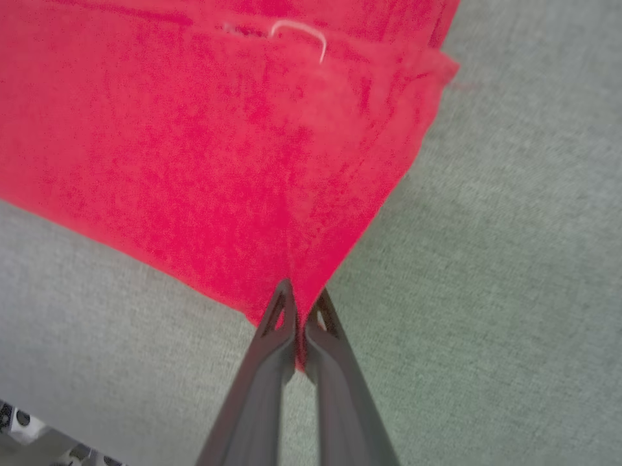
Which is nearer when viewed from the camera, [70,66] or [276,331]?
[276,331]

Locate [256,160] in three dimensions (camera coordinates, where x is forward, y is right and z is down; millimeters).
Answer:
(121, -21, -28)

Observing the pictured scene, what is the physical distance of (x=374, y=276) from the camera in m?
0.130

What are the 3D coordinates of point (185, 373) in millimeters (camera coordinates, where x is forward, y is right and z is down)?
(141, -56, 63)

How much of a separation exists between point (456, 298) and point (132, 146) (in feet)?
0.466

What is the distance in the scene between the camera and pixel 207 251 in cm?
12.6

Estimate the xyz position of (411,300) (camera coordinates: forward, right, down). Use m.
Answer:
(0.130, 0.040, 0.027)

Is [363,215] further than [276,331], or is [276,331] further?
[363,215]

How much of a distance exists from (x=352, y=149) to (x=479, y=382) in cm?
10.6

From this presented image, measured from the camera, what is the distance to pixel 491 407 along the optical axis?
0.131 meters

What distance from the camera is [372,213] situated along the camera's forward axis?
0.121 metres

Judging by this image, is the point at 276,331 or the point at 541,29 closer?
the point at 276,331

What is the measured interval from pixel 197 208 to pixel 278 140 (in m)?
0.042

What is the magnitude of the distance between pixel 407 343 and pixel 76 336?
0.150 meters

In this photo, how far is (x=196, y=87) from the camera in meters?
0.121

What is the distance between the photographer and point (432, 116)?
0.122 m

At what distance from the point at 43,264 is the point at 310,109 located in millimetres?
141

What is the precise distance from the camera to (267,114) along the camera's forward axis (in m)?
0.119

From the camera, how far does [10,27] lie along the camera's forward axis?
123 mm

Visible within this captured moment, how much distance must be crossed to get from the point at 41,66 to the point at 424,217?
16.7cm

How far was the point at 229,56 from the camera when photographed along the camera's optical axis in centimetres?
11.9
